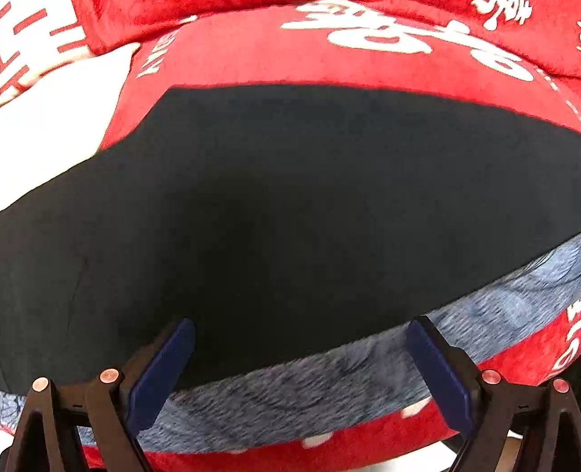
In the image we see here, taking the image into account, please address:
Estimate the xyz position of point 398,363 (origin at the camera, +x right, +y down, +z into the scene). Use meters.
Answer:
(0.051, 0.061, 0.115)

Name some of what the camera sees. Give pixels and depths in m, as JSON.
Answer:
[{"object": "red cushion", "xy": [388, 55], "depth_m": 0.216}, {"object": "grey patterned strip", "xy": [343, 379], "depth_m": 0.115}, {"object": "pants", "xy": [289, 221], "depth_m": 0.139}]

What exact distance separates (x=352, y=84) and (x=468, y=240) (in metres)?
0.150

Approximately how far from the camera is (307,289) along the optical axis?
5.00 inches

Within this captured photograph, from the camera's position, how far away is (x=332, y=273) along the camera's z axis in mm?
129

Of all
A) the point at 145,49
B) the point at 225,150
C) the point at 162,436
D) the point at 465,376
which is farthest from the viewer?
the point at 145,49

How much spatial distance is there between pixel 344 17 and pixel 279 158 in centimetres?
26.5

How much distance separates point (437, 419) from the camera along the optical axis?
0.400 ft

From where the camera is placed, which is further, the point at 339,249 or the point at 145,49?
the point at 145,49

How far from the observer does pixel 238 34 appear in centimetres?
25.1

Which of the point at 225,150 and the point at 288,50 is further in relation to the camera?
the point at 288,50

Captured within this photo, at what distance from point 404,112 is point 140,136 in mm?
190

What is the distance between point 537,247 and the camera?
0.427ft

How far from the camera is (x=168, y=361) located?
8.6 cm

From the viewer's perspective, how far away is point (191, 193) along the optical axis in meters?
0.148

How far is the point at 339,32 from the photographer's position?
24.3cm

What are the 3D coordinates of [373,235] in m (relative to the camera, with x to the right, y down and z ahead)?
(0.042, 0.000, 0.136)

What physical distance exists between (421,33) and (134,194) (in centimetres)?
34.9
